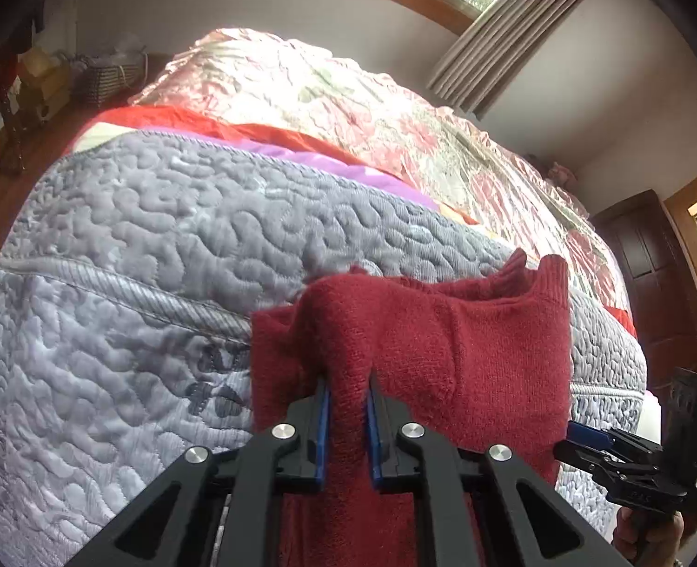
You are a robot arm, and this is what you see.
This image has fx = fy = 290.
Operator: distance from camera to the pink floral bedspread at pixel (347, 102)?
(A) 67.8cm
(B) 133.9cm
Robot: A
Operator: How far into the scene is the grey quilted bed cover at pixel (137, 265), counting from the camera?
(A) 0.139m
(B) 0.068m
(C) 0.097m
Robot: A
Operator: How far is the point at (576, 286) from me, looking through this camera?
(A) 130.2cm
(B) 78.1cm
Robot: B
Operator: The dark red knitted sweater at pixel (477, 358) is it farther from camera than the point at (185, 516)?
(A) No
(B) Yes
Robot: B
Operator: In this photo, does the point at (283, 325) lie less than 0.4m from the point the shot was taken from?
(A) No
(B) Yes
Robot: B
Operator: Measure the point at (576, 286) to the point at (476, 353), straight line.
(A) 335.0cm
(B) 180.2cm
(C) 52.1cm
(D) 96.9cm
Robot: D
